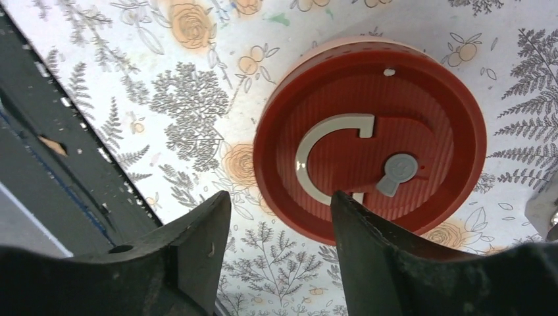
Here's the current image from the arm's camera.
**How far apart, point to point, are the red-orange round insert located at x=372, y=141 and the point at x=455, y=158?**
~42 mm.

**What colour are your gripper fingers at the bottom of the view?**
They are black.

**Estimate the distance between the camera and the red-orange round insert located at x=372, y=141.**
~139 mm.

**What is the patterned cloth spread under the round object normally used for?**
Covering a table

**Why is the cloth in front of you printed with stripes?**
The cloth isn't striped; it is printed with leaves and flowers.

